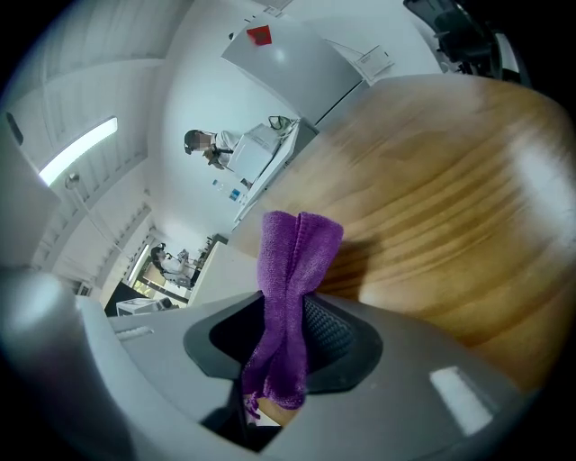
the surface at (395,131) camera range = 0.13 metres
distance the surface at (337,221) to the purple cloth at (296,252) = 0.07 metres
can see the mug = No
